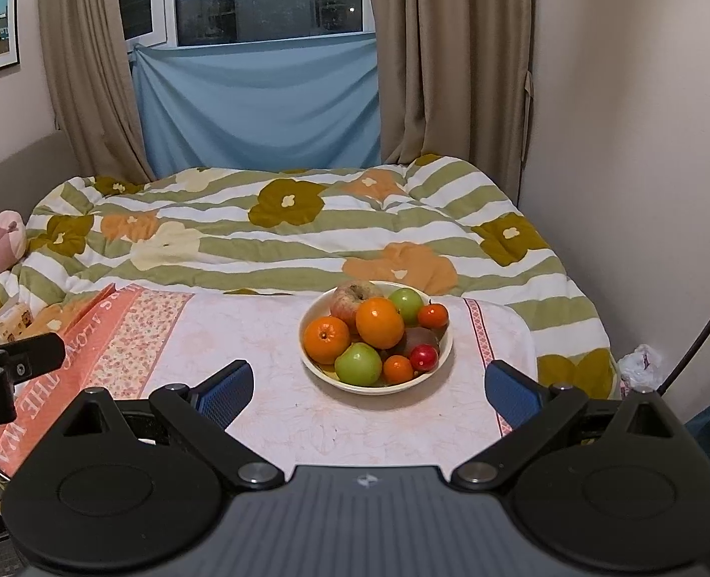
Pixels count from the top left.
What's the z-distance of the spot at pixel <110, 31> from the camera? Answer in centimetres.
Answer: ~105.0 cm
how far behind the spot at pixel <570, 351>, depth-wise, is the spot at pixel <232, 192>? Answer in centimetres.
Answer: ~57.9 cm
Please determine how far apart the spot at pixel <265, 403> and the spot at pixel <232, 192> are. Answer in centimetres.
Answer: ~101.3 cm
